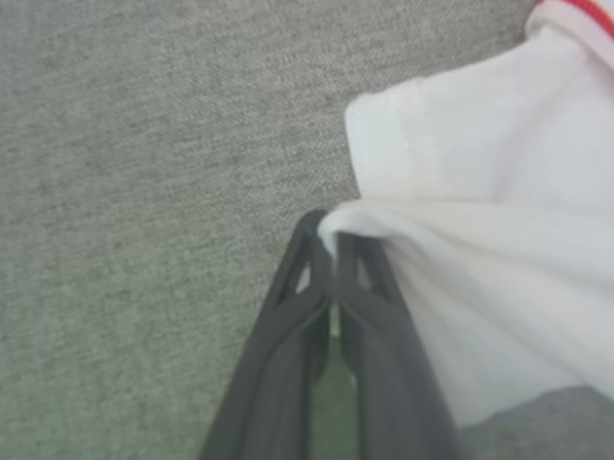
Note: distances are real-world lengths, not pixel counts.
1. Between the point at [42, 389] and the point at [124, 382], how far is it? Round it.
Roughly 2 cm
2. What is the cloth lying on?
A grey woven surface.
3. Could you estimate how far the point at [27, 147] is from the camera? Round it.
Roughly 12 cm
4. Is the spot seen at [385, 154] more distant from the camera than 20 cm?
No
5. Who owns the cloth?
The photo doesn't show who owns it, so I can't tell.
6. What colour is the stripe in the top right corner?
The stripe is red.
